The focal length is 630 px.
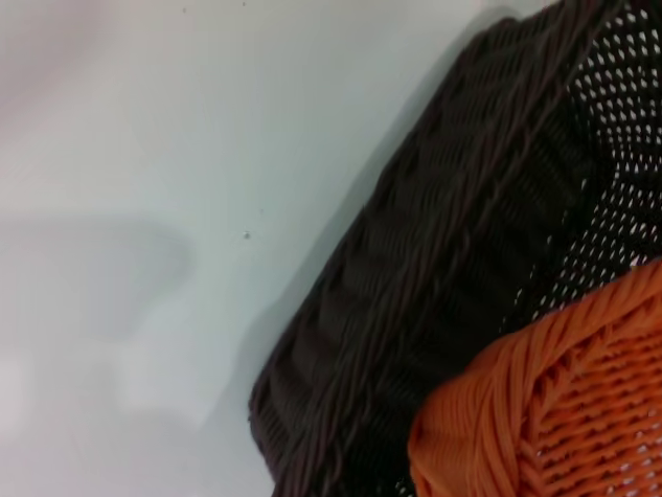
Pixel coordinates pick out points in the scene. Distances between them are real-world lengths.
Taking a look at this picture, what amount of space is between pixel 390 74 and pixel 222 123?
88mm

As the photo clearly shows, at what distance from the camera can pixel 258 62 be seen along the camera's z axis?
0.852ft

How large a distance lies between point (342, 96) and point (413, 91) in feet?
0.14

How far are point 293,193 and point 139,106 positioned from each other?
0.08 m

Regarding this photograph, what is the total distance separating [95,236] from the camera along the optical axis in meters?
0.24

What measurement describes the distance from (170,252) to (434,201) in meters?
0.11

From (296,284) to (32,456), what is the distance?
129 mm

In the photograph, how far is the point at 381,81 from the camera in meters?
0.30

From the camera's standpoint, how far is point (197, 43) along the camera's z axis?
0.799 ft

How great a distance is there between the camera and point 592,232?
36.8cm

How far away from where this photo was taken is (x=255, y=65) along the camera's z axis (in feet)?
0.85

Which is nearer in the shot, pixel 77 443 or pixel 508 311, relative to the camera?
pixel 77 443

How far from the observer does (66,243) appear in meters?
0.24

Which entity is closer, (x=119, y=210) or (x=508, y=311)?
(x=119, y=210)

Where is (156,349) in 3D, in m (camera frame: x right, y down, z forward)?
(-0.074, 0.043, 0.269)

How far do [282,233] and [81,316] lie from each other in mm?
91

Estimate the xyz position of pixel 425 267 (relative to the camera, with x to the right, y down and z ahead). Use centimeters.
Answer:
(3.2, 0.6, 21.5)

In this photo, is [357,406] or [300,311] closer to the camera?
[357,406]

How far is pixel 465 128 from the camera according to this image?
0.26 metres

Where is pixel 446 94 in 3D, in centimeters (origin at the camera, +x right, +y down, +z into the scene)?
(5.4, -7.2, 29.6)

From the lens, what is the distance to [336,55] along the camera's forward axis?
279 mm
